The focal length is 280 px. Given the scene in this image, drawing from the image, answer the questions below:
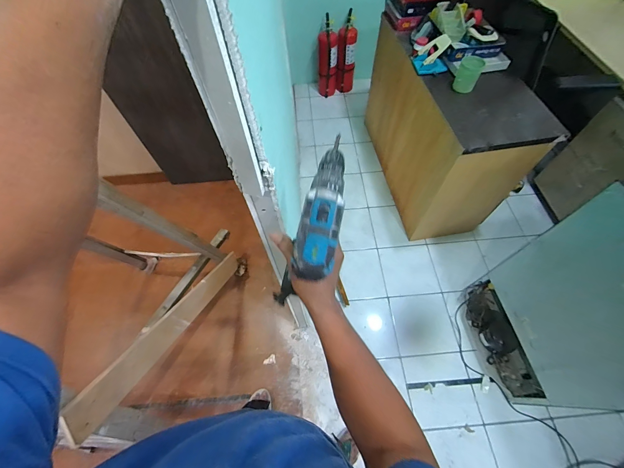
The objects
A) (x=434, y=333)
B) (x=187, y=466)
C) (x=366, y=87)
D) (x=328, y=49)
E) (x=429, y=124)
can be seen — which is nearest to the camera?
(x=187, y=466)

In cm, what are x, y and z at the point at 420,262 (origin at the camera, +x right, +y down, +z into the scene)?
(64.1, 17.0, 164.0)

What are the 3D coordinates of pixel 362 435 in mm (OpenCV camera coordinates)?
(67, 269, 369)

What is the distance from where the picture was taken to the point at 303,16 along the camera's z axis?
2309 millimetres

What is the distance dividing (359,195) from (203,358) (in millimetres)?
1331

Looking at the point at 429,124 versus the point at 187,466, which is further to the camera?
the point at 429,124

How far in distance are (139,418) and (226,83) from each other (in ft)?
3.267

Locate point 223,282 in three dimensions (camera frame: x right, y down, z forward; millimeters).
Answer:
(-437, 239, 1359)

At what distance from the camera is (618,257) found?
731 mm

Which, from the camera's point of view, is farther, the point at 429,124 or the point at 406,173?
the point at 406,173

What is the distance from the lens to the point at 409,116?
1.453 metres

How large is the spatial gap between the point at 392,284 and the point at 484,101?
992mm

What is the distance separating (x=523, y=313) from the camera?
112.1cm

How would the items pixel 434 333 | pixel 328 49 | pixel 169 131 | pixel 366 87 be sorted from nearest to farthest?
pixel 434 333, pixel 169 131, pixel 328 49, pixel 366 87

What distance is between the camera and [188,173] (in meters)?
1.877

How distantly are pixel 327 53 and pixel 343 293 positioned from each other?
1834mm

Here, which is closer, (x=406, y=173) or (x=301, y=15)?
(x=406, y=173)

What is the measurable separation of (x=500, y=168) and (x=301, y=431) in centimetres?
127.6

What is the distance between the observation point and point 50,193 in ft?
0.644

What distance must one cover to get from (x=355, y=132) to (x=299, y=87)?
0.743m

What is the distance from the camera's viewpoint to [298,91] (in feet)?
8.210

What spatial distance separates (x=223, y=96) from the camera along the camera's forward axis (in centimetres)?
28.7

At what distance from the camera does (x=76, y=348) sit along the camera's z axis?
4.631 ft
